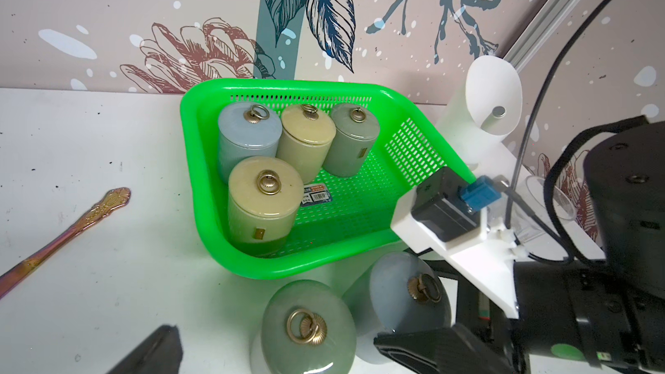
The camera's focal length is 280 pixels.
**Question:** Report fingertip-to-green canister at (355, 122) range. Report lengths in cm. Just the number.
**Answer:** 34.1

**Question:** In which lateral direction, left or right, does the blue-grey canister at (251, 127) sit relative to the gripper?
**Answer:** left

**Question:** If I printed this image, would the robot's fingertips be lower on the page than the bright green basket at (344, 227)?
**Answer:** yes

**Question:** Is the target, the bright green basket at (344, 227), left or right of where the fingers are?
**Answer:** right

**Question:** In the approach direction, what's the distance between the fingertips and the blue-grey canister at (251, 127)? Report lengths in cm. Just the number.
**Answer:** 26.4

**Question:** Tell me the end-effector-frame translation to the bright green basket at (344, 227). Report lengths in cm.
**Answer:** 4.9 to the right, 15.3 down and 26.6 forward

